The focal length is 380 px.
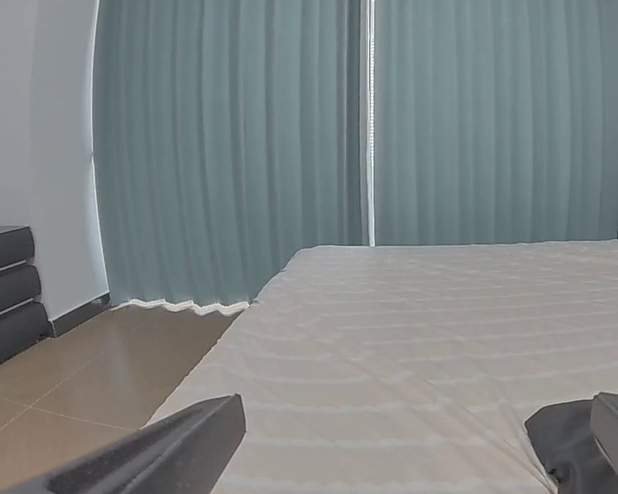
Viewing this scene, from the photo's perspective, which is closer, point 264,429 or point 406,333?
point 264,429

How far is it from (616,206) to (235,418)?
2.298m

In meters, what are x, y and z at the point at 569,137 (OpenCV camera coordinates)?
(1.323, -0.565, 1.600)

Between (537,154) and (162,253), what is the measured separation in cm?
210.8

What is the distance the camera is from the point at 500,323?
0.740 metres

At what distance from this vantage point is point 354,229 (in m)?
1.926

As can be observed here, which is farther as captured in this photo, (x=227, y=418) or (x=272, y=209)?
(x=272, y=209)

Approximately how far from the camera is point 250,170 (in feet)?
6.475

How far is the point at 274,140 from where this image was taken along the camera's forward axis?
191.3cm

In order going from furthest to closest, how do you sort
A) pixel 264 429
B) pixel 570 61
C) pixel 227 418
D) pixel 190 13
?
pixel 190 13 → pixel 570 61 → pixel 264 429 → pixel 227 418

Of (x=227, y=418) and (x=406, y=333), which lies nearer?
(x=227, y=418)

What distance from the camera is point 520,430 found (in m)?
0.414

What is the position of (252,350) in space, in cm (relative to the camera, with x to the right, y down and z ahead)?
(-11.1, 19.4, 72.8)

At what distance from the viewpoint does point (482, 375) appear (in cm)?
56.1

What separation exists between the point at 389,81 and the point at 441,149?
430 millimetres

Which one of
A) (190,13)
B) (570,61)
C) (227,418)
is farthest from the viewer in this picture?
(190,13)

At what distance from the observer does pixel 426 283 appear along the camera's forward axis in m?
1.052

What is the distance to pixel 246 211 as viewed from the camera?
2.031 metres

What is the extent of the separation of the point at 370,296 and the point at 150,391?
3.107 ft

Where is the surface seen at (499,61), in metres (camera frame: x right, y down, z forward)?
(0.915, -0.935, 1.593)

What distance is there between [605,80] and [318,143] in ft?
5.201

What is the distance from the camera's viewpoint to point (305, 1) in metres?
1.725

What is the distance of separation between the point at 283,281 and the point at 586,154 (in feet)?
5.529
